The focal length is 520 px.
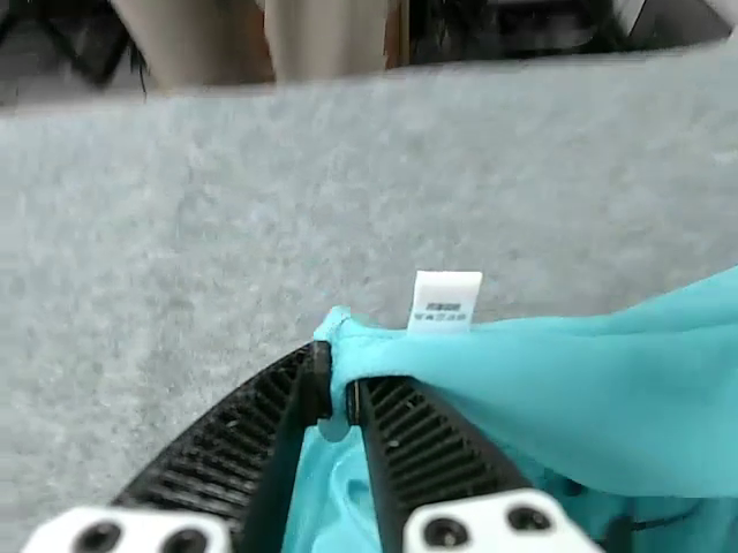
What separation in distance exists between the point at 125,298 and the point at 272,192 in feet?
0.337

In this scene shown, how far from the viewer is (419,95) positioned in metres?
0.350

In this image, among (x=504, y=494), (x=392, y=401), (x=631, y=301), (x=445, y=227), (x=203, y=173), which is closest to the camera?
(x=504, y=494)

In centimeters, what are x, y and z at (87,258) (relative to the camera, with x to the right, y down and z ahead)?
(-15.7, -0.7, 30.8)

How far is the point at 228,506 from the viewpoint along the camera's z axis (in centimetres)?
7.9

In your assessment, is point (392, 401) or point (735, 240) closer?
point (392, 401)

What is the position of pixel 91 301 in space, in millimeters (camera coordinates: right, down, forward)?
(-145, 17, 291)

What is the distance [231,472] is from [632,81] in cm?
34.9

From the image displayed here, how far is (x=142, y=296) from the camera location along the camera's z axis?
28.8 cm

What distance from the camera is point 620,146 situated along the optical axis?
304 millimetres

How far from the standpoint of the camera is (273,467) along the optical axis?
93 millimetres

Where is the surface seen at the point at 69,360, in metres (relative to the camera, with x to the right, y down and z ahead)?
(-0.147, 0.046, 0.272)

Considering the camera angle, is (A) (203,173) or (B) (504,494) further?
(A) (203,173)

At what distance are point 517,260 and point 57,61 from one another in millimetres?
1632

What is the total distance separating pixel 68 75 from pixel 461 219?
151.4 cm

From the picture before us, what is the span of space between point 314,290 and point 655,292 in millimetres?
166

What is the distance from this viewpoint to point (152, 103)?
1.247 ft

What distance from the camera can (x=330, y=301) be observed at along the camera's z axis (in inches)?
10.66

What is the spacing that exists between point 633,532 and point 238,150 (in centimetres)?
29.1

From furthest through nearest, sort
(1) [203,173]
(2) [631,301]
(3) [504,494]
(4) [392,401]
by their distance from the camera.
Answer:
(1) [203,173], (2) [631,301], (4) [392,401], (3) [504,494]

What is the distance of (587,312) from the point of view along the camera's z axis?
249 millimetres

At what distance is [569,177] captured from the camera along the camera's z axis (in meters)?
0.297

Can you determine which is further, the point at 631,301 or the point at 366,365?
the point at 631,301
